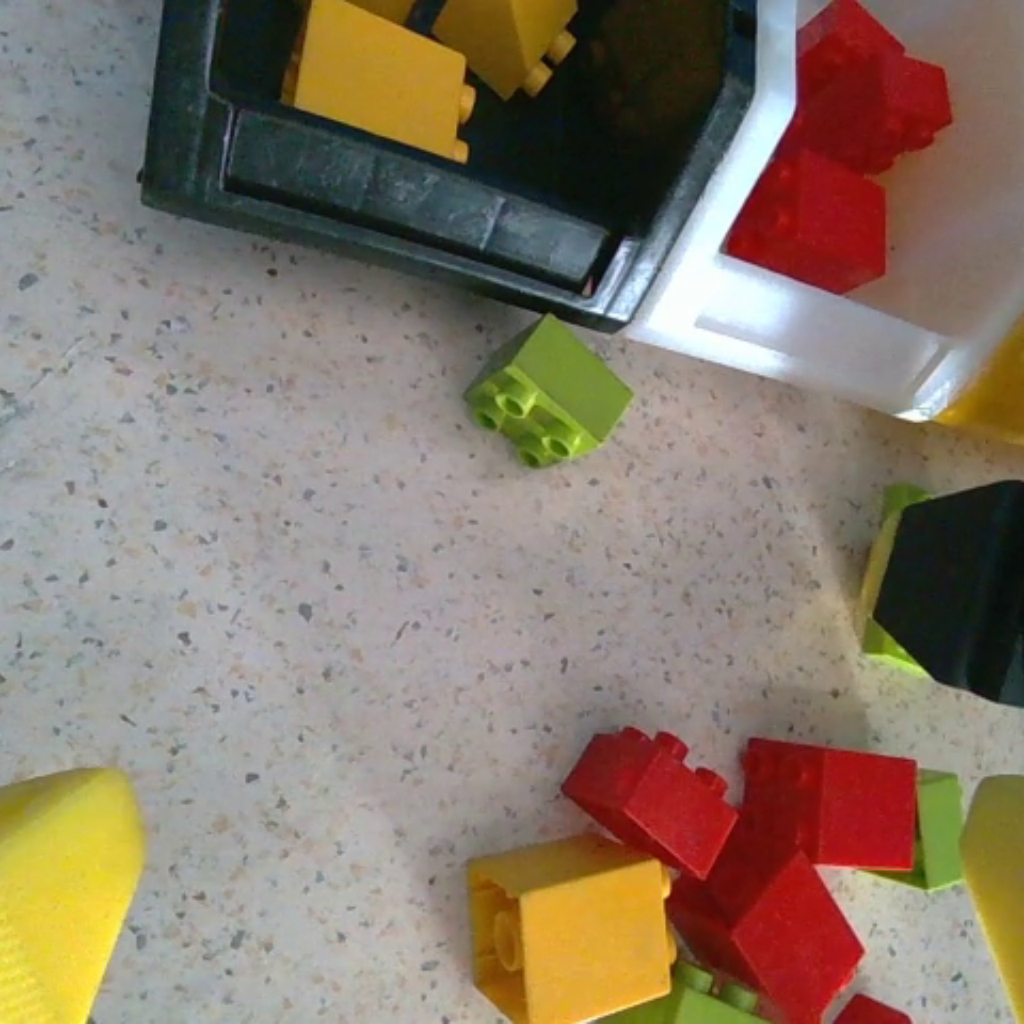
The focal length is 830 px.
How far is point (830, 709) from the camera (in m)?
0.276
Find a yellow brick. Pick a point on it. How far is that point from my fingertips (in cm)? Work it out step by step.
Where the fingertips would meet: pixel (548, 815), depth ≈ 9.3 cm
Yellow brick: pixel (570, 929), depth ≈ 18.9 cm
Forward = object depth - fingertip depth = 18.9 - 9.3 = 9.6 cm
Right of the fingertips ≈ 0.6 cm
Down from the fingertips ≈ 6.1 cm
Total distance = sqrt(forward^2 + right^2 + down^2) = sqrt(9.6^2 + 0.6^2 + 6.1^2) = 11.4 cm
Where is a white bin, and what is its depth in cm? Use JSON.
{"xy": [1018, 235], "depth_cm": 24.6}
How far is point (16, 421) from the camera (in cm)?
17.9
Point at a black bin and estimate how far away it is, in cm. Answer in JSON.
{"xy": [432, 182], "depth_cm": 18.8}
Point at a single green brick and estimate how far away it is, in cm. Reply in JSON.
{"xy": [549, 391], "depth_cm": 20.5}
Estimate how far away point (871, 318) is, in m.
0.245
